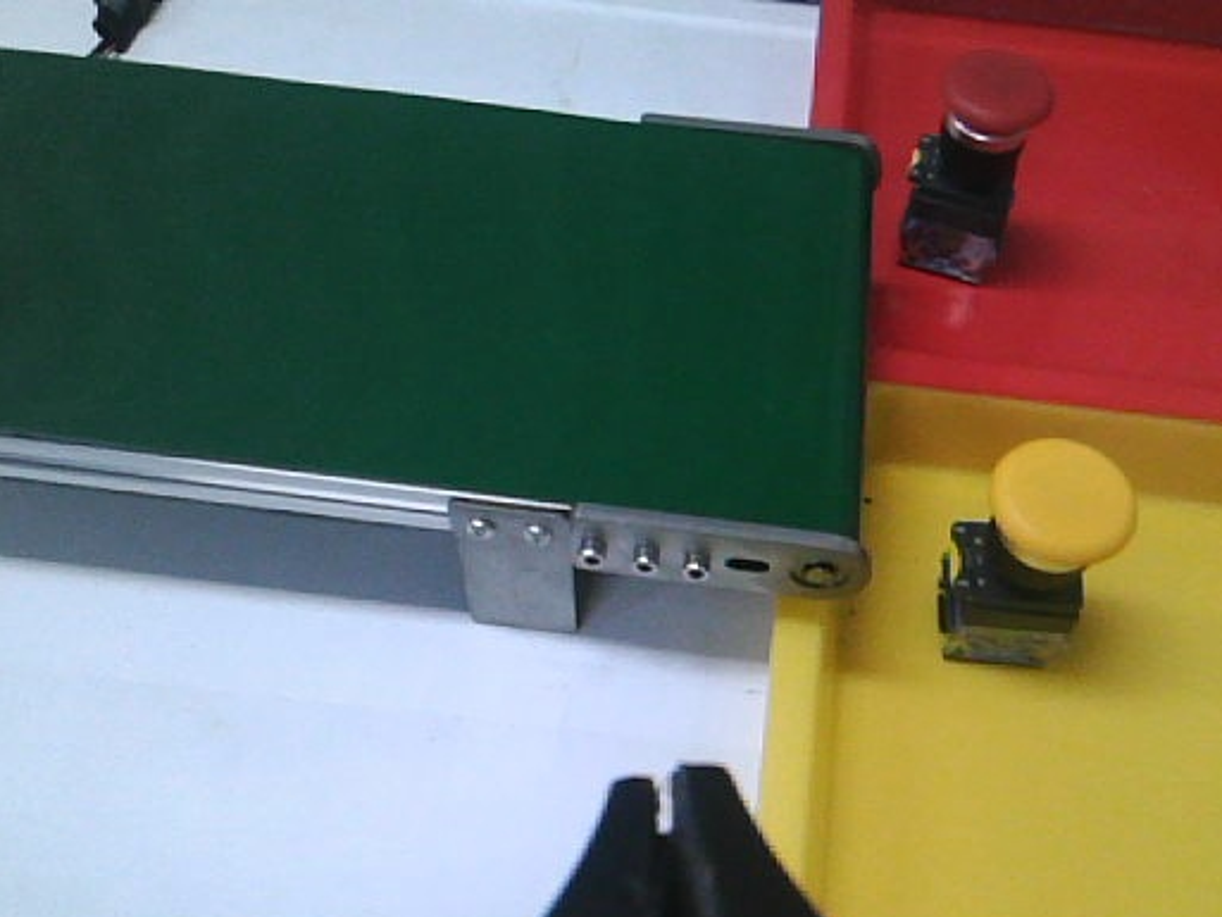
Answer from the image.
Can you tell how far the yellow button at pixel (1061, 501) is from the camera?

30.8 cm

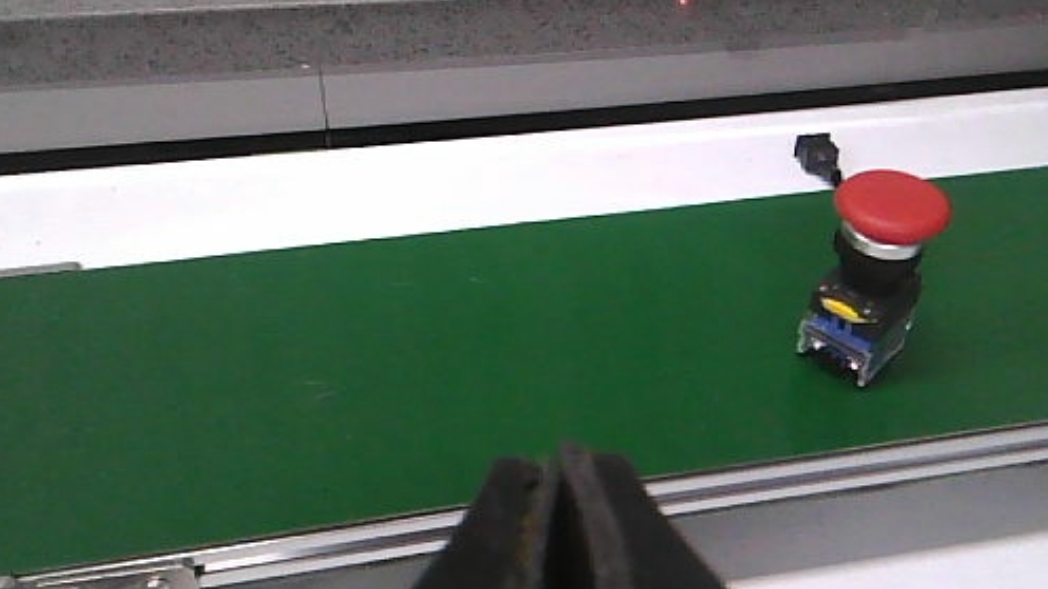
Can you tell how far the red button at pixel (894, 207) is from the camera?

35.1 cm

